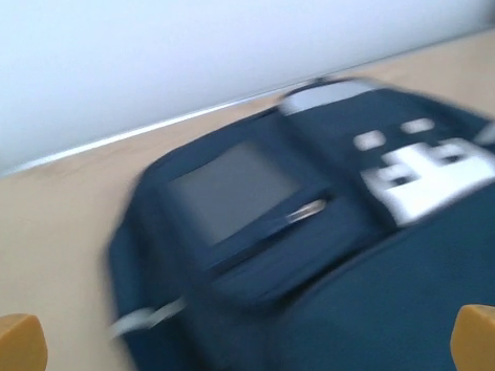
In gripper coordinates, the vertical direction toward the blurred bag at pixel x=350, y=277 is down.
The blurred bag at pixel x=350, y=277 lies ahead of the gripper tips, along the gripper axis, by 130 mm.
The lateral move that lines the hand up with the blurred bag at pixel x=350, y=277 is 66 mm right.
